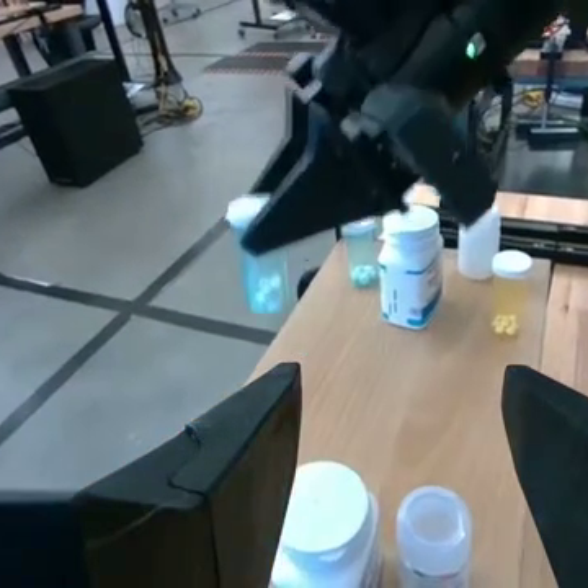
Straight-line distance, gripper fingertips to the white bottle @ 327,518?
a) 4.5 inches b) 3.2 inches c) 6.4 inches
=> a
